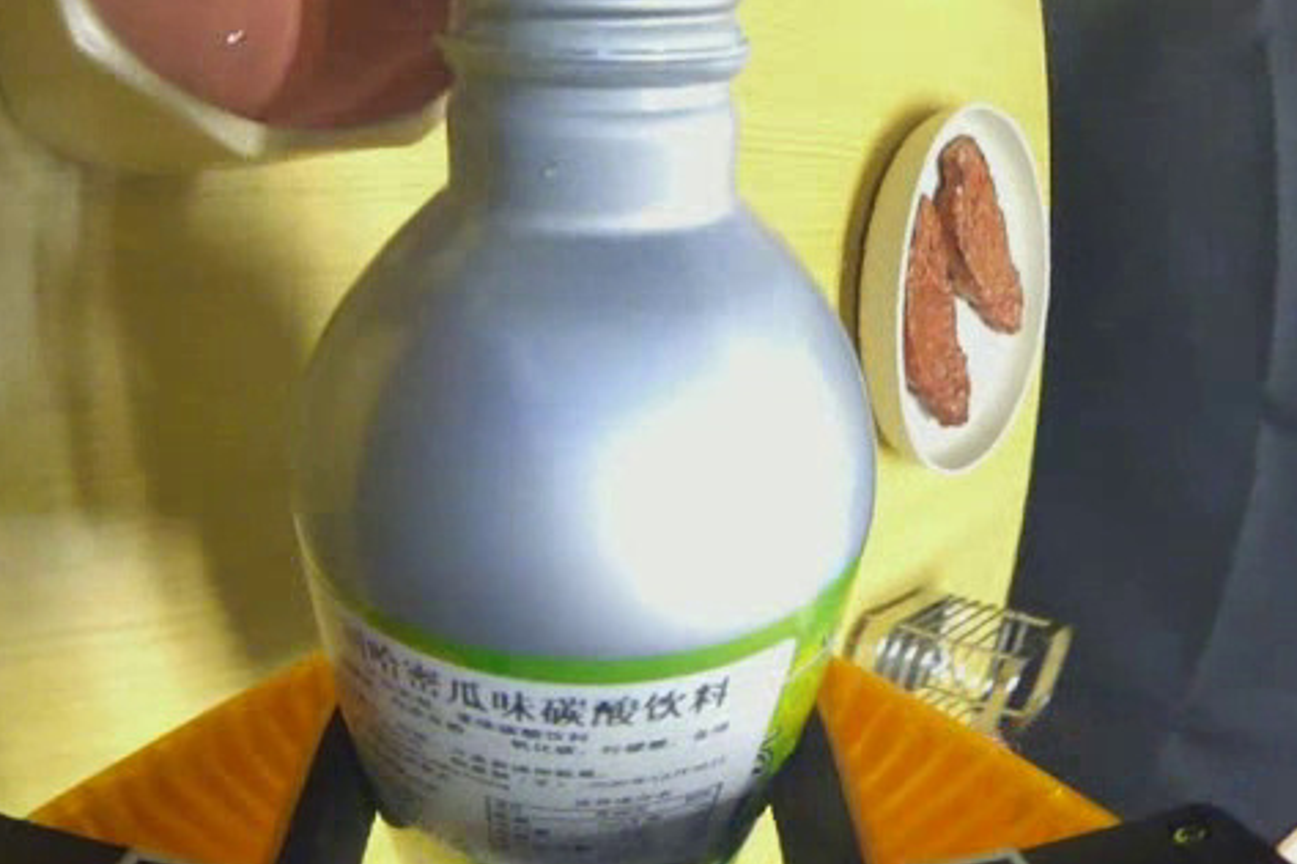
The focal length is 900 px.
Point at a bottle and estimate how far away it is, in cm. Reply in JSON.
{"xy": [585, 412], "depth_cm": 7.5}
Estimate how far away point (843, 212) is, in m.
0.390
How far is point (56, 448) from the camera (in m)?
0.196
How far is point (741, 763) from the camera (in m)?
0.094
